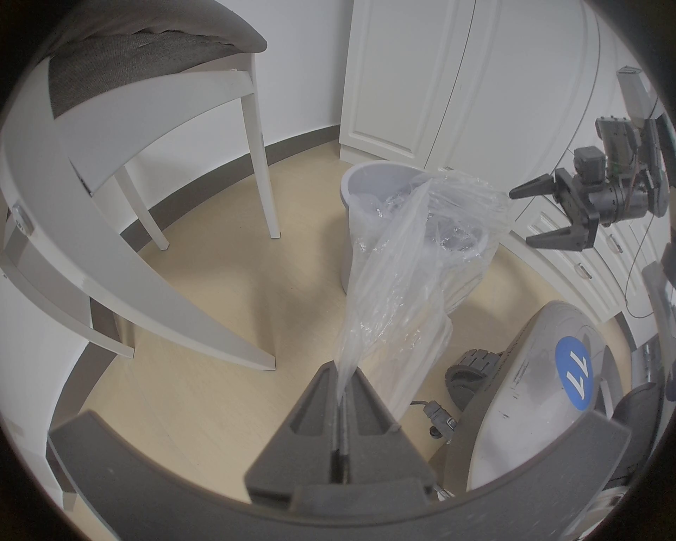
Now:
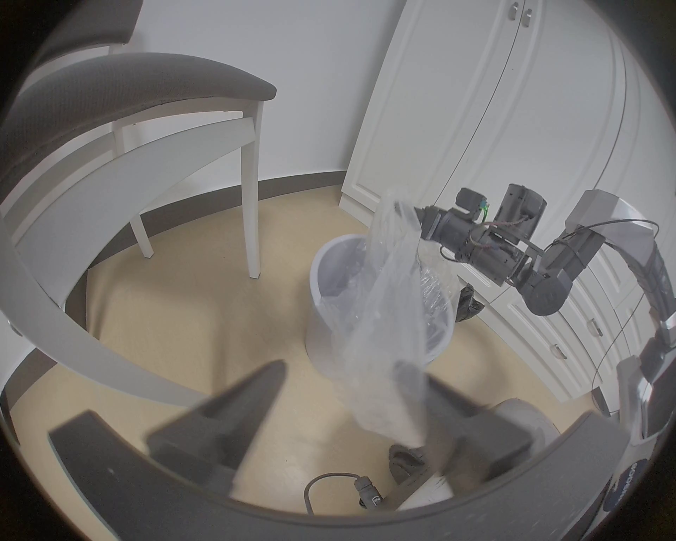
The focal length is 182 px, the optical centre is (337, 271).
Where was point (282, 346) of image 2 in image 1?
[320, 293]
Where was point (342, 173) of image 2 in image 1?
[336, 127]
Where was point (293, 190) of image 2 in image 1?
[291, 153]
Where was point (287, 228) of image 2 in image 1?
[295, 188]
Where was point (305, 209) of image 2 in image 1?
[308, 168]
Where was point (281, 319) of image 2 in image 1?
[313, 268]
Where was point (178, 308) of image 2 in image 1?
[208, 284]
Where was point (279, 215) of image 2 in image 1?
[283, 179]
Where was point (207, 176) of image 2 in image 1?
[204, 157]
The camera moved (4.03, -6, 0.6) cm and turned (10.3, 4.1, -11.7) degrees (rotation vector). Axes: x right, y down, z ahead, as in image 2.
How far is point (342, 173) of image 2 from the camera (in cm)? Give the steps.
Same point in image 1: (336, 127)
Lens distortion: too large to triangulate
Depth: about 104.7 cm
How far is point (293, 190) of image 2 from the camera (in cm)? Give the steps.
Same point in image 1: (291, 153)
Lens distortion: too large to triangulate
Depth: about 86.3 cm
